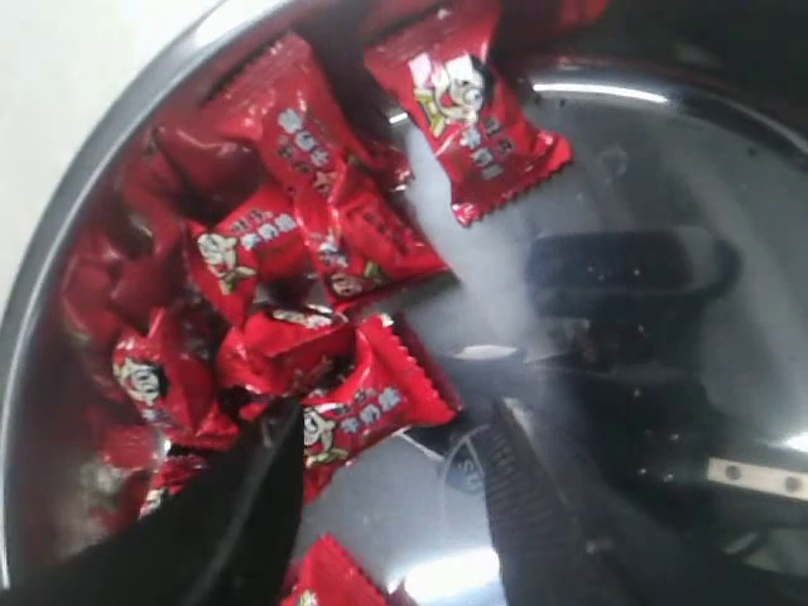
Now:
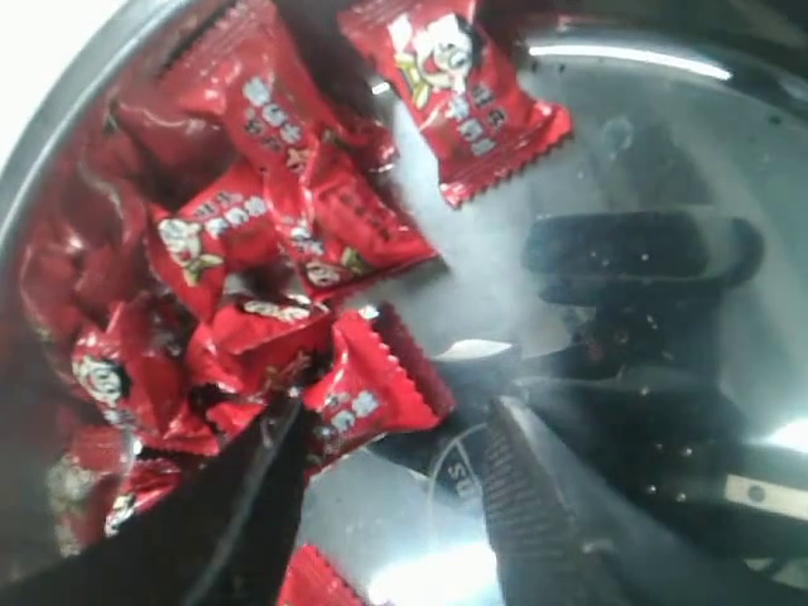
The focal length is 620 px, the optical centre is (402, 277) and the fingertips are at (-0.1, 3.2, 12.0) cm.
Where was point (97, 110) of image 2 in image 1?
[141, 134]
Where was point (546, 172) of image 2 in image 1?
[548, 195]
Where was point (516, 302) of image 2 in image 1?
[520, 311]
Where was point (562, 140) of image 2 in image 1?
[563, 167]
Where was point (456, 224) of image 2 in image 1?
[466, 240]
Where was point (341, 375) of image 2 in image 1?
[368, 373]
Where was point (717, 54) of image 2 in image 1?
[700, 94]
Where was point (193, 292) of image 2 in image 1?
[228, 300]
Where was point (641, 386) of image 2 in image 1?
[634, 388]
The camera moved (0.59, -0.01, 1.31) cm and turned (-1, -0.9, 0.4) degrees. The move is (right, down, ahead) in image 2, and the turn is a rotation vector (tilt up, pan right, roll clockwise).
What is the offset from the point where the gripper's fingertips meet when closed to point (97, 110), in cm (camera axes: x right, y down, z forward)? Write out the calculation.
In image 1: (141, 134)
Lens distortion: small
Without the rotation = (141, 134) rotated by (1, 0.9, -0.4) degrees = (150, 125)
Shift in x = 150 - 97 = 53 px
Pixels from centre = 150 - 402 = -252 px
Depth = (focal length × move right - pixels from centre × move ahead) / shift = (620 × 0.59 - (-252) × 1.31) / 53 = (365.8 - (-330.12)) / 53 = 695.92 / 53 = 13.1 cm
Right of the camera = (x - centre x) × depth / focal length = (97 - 402) × 13.1 / 620 = -6.4 cm
Down from the camera = (y - centre y) × depth / focal length = (110 - 277) × 13.1 / 620 = -3.5 cm
Offset = (right, down, depth) - fingertips = (-6.4, -3.5, 13.1) - (-0.1, 3.2, 12.0) = (-6.3, -6.7, 1.1) cm
Would closing now pinch that exact spot? no
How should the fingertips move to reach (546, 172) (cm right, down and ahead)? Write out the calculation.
In image 1: (548, 195)
Lens distortion: small, but the point shifts too little to triangulate reliably
Depth ≈ 12.4 cm
Right of the camera = (x - centre x) × depth / focal length = (546 - 402) × 12.4 / 620 = 2.9 cm
Down from the camera = (y - centre y) × depth / focal length = (172 - 277) × 12.4 / 620 = -2.1 cm
Offset = (right, down, depth) - fingertips = (2.9, -2.1, 12.4) - (-0.1, 3.2, 12.0) = (3.0, -5.3, 0.4) cm
Would closing now pinch that exact spot? no
